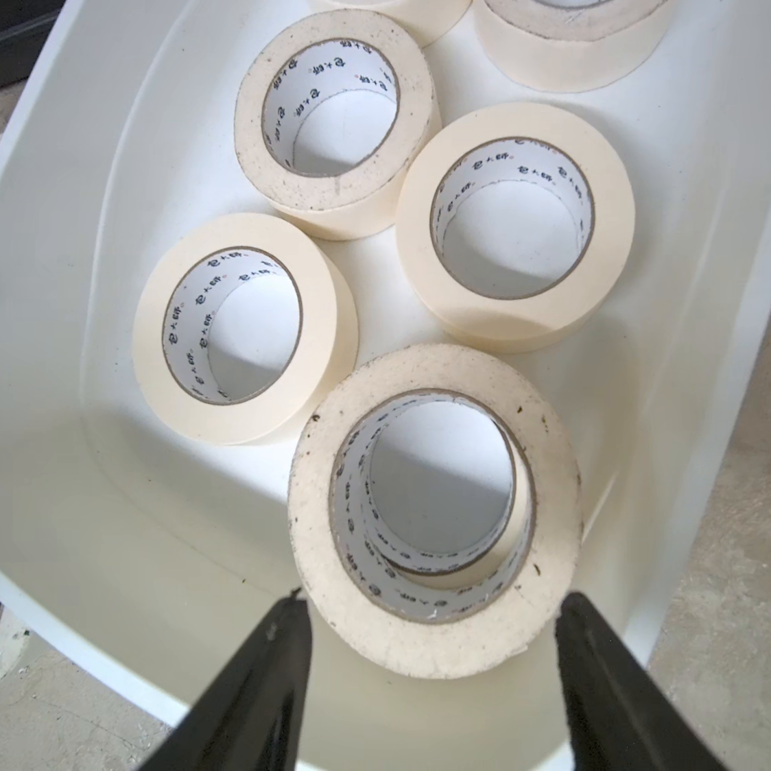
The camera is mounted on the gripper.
[request] Tell me the along-axis distance from the gripper's tips to the tape roll at <341, 52>.
[reply] around 25.2 centimetres
[request] I'm aiming for the tape roll at <341, 52>: left or right from here?
[reply] left
[request] Does pointing the jaws straight at the tape roll at <341, 52> require an upward or a downward shift in the gripper camera image?
[reply] up
